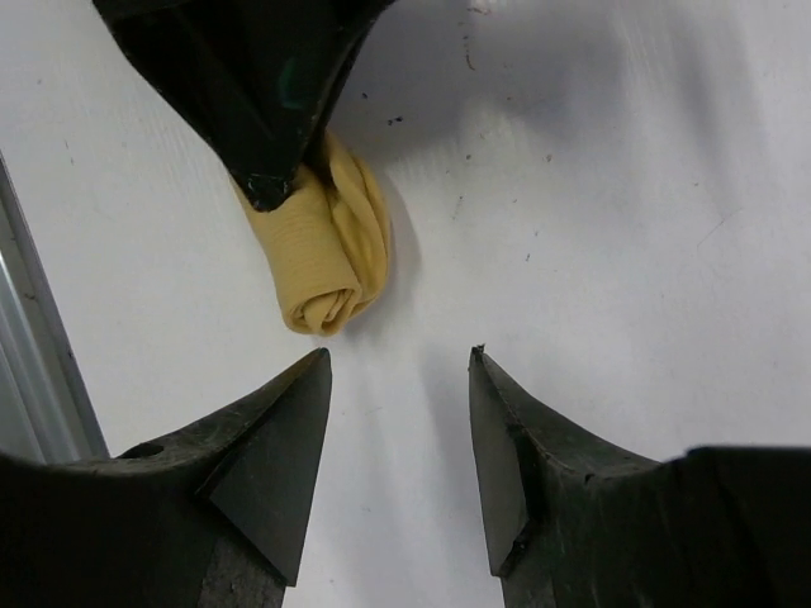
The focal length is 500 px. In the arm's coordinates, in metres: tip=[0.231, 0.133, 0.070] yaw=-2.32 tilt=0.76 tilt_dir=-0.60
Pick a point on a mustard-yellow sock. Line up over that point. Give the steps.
Mustard-yellow sock: at (325, 241)
Where the gripper would land: (425, 325)
Offset right in the image ≈ -0.033 m
Offset up in the image ≈ 0.036 m
Image right, in the arm's axes = (cos(yaw), sin(yaw)) = (cos(-2.32), sin(-2.32)) = (-0.681, -0.732)
Image up, in the arm's axes = (-sin(yaw), cos(yaw)) = (0.732, -0.681)
Move = offset right × image right + offset up × image up = -0.033 × (-0.681, -0.732) + 0.036 × (0.732, -0.681) = (0.049, 0.000) m
Target = tip + move = (0.231, 0.133) + (0.049, 0.000) = (0.280, 0.133) m
Distance to move = √(0.049² + 0.000²) = 0.049 m
Lined up before moving (within 0.02 m)? 0.049 ≥ 0.02, so no
